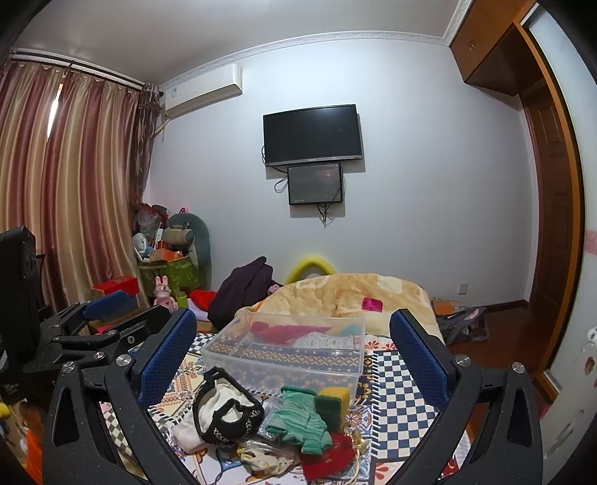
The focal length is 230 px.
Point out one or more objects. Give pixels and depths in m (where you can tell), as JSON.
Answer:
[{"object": "green cloth", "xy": [302, 418], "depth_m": 0.213}, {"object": "red cloth", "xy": [328, 453]}, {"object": "clear plastic bin", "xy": [287, 347]}, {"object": "yellow-green sponge", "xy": [332, 405], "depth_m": 0.227}]

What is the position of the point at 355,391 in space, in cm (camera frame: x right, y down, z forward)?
(9.0, 20.5, 27.3)

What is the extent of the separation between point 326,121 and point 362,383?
1653mm

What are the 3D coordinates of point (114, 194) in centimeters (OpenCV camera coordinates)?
(-151.2, -45.0, 149.9)

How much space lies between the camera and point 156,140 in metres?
1.968

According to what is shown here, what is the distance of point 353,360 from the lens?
38.5 cm

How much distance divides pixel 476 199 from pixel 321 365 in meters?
1.813

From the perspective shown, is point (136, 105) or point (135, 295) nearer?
point (135, 295)

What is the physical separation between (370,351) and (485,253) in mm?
1764

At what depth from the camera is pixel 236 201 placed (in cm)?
185.4

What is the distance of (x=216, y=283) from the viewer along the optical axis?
2031 millimetres

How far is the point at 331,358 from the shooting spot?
0.401 m

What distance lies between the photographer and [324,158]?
1.559m

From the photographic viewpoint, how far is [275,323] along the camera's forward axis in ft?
1.509

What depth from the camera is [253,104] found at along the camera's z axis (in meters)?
1.673

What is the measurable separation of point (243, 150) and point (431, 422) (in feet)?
6.462

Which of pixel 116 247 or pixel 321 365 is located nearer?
pixel 321 365

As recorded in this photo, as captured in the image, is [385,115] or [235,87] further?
[235,87]
